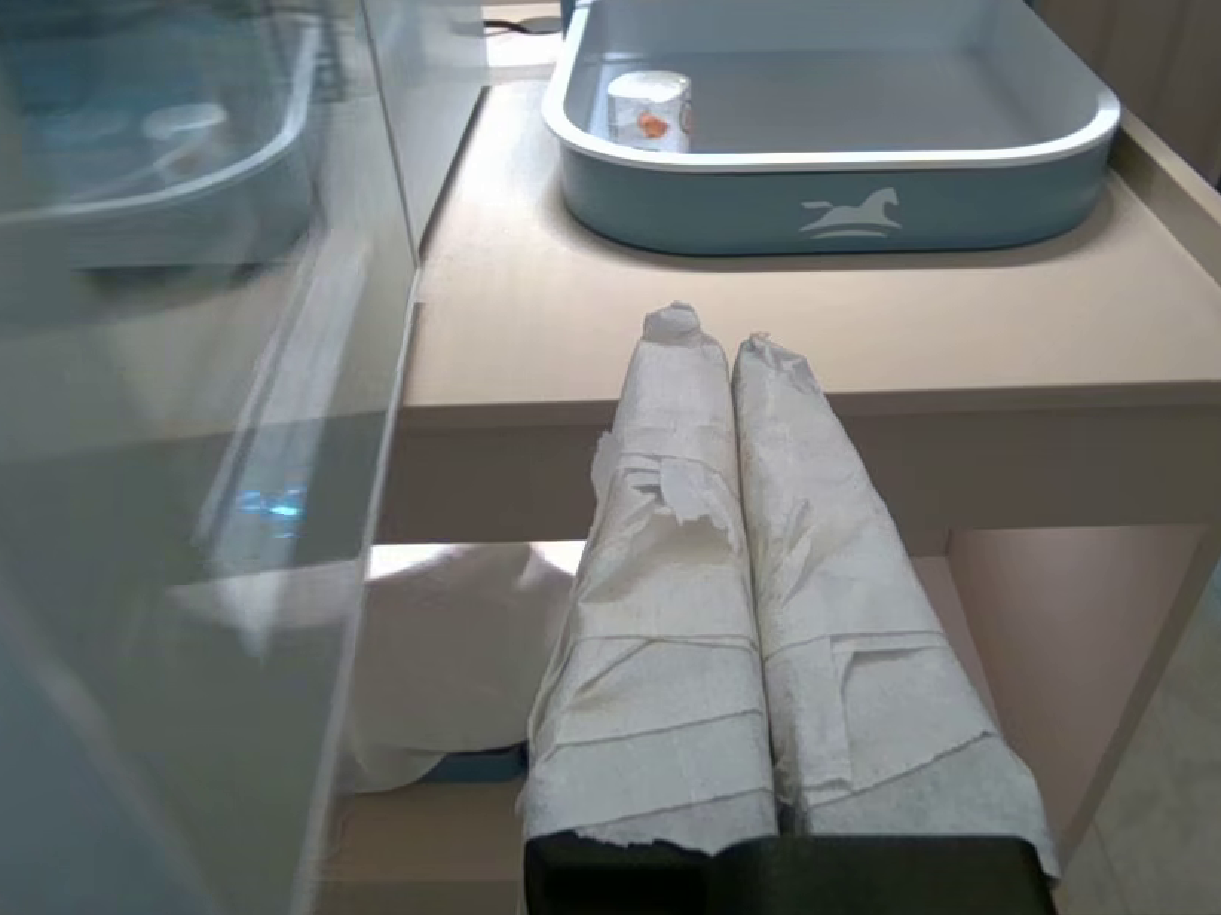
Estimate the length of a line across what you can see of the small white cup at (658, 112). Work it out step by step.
True size ≈ 5.6 cm
Opposite edges: (600, 112), (691, 112)
Apparent size = 691 − 600 = 91 px
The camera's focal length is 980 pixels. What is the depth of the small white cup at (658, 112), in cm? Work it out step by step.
Distance from the camera = focal length × true size / apparent size = 980 × 5.6 / 91 = 60.3 cm
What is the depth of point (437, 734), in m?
0.79
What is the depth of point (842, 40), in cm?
79.0
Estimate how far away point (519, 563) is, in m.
0.72
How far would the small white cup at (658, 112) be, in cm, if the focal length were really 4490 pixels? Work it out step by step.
Distance from the camera = focal length × true size / apparent size = 4490 × 5.6 / 91 = 276.3 cm
